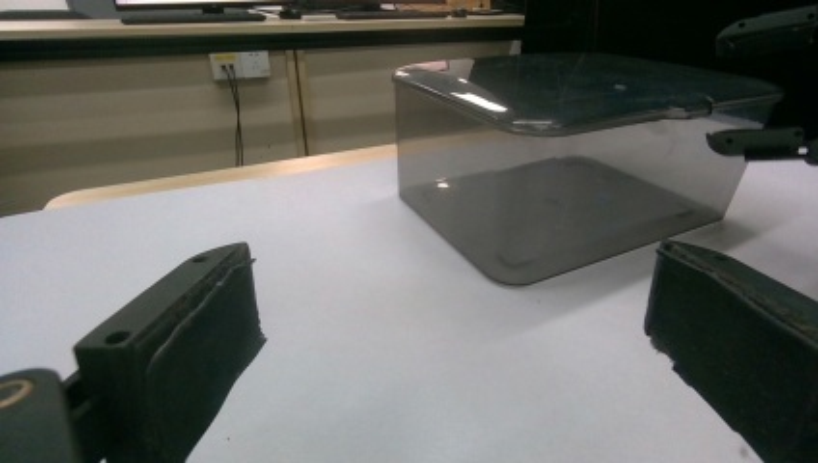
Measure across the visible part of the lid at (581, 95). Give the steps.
Real span ≈ 22.9 cm
Edge pixels: (433, 95), (780, 95)
Apparent span = 780 − 433 = 347 px
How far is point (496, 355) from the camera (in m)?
0.207
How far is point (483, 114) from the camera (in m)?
0.224
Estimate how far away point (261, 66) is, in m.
1.304
